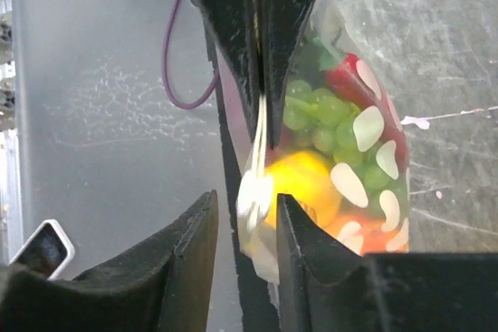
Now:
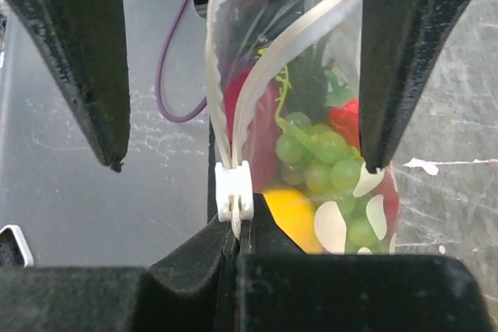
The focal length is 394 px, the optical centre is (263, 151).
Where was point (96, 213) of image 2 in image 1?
[125, 200]
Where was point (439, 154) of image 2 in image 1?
[429, 110]
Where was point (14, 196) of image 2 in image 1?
[46, 193]
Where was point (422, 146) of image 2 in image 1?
[413, 104]
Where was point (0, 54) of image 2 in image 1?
[11, 64]
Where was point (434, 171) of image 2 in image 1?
[426, 126]
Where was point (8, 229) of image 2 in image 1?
[47, 223]
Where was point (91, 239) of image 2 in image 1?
[124, 223]
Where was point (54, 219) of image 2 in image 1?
[87, 210]
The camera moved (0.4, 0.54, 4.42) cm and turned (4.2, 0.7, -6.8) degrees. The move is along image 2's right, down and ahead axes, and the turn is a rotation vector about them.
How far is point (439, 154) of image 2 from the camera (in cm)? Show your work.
Same point in image 1: (429, 110)
Lens distortion: small
Corrected for the turn = (429, 110) rotated by (-4.2, -0.7, 6.8) degrees = (425, 159)
Parallax in x = 425 - 439 = -14 px
Pixels from centre = 425 - 263 = 162 px
Depth = (focal length × move right - pixels from centre × move ahead) / parallax = (394 × 0.4 - 162 × 4.42) / (-14) = (157.6 - 716.04) / (-14) = -558.44 / (-14) = 39.9 cm
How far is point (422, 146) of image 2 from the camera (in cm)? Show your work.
Same point in image 1: (413, 104)
Lens distortion: small
Corrected for the turn = (413, 104) rotated by (-4.2, -0.7, 6.8) degrees = (410, 151)
Parallax in x = 410 - 422 = -12 px
Pixels from centre = 410 - 263 = 147 px
Depth = (focal length × move right - pixels from centre × move ahead) / parallax = (394 × 0.4 - 147 × 4.42) / (-12) = (157.6 - 649.74) / (-12) = -492.14 / (-12) = 41.0 cm
